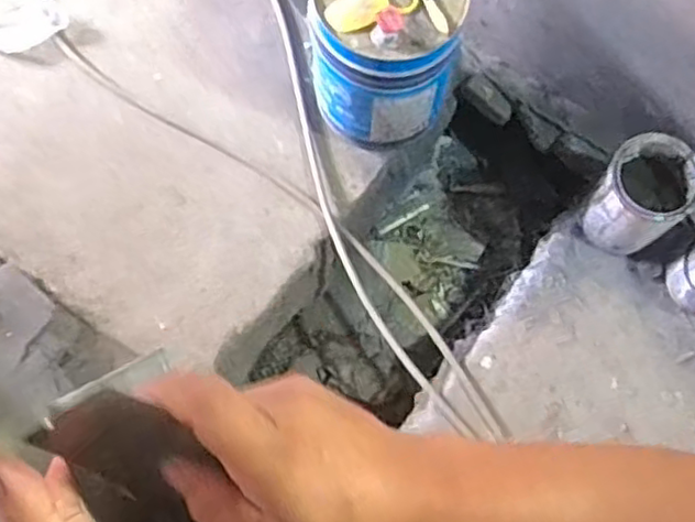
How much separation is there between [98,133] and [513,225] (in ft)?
3.246

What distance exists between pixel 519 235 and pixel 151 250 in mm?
891

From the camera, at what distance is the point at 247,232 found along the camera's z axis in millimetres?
1468

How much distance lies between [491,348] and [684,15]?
2.230 feet

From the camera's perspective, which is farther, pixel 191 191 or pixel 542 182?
pixel 542 182

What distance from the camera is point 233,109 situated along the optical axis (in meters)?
1.571

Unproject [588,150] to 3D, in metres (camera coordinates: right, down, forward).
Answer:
(0.525, -0.237, 1.547)

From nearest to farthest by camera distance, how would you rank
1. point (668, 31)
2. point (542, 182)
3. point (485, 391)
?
point (668, 31) → point (485, 391) → point (542, 182)

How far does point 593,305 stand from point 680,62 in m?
0.481

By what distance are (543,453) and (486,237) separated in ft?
4.815

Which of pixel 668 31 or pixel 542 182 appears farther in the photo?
pixel 542 182

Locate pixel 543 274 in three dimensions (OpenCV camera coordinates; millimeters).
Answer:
(407, 30, 1457)

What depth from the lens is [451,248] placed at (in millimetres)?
1712

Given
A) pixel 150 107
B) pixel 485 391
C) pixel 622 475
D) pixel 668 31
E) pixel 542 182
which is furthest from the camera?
pixel 542 182

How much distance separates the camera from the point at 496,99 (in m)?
1.652

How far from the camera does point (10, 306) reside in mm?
1433

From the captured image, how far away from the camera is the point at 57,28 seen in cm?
161.4

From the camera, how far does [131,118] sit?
1.542 meters

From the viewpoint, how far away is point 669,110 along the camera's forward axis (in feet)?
4.619

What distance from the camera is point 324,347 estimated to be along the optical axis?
1.658m

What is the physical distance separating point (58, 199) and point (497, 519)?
139.8 cm

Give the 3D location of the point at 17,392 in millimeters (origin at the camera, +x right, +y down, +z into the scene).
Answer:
(-632, 254, 1366)

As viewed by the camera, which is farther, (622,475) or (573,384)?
(573,384)
